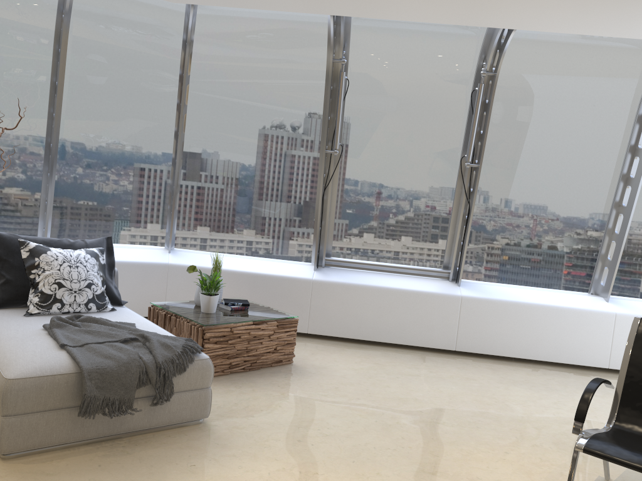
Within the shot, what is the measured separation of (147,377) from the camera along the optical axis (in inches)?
122

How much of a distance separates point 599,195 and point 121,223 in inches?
199

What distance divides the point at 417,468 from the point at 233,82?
4.16 meters

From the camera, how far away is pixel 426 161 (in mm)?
5802

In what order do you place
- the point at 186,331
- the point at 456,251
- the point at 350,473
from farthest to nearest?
1. the point at 456,251
2. the point at 186,331
3. the point at 350,473

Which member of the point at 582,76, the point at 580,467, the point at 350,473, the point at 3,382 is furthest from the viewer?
the point at 582,76

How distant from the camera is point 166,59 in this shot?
18.4 ft

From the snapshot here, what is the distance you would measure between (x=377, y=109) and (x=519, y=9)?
6.55 ft

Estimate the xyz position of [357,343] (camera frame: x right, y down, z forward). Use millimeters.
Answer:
(378, 1083, 5837)

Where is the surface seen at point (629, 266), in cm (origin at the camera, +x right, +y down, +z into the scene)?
(331, 28, 596)

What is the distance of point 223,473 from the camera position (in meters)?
2.84

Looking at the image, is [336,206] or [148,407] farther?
[336,206]

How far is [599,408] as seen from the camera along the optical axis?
451 cm

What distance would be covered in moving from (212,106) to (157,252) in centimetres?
169

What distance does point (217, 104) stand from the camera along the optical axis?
5810 millimetres

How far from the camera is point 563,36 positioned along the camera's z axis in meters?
5.04

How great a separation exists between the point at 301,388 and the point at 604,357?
3311mm

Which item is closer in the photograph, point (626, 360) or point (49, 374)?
point (49, 374)

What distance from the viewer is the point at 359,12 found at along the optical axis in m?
4.25

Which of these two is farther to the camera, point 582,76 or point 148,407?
point 582,76

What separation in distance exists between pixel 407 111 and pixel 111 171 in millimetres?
3135

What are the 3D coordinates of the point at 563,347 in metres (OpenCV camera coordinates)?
(2.46, 1.09, 5.65)

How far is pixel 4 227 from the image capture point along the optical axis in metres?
5.59
